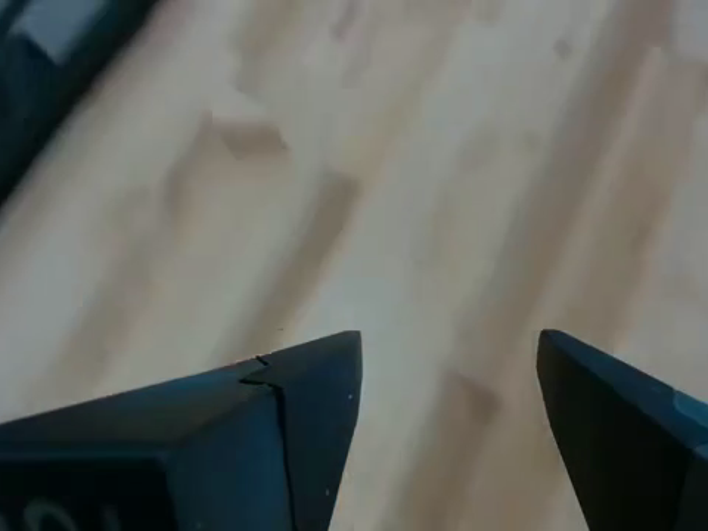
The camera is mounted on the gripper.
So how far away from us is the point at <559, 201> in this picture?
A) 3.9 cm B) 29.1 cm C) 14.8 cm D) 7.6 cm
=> B)
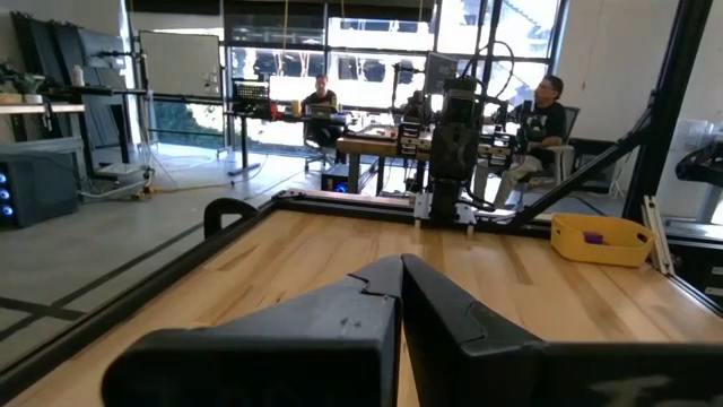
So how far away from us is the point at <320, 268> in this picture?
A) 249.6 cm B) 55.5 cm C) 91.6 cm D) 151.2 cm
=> B)
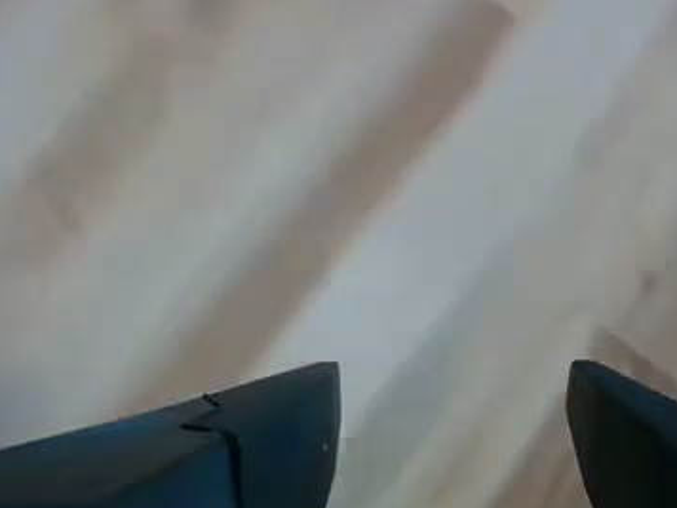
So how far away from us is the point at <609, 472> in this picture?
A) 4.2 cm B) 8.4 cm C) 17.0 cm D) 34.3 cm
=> B)
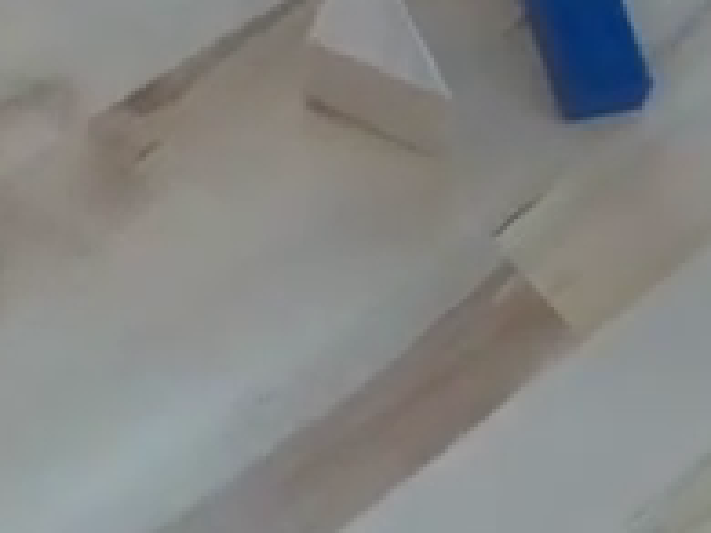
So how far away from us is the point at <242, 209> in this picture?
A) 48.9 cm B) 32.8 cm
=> B)
